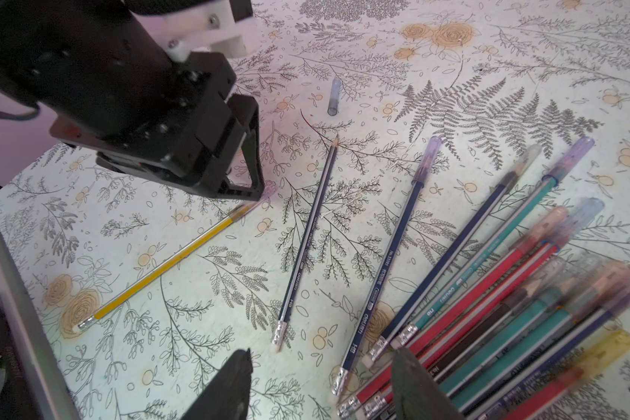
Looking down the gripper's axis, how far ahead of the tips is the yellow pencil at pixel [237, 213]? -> 14.8cm.
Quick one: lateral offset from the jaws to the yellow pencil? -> 7.7cm to the left.
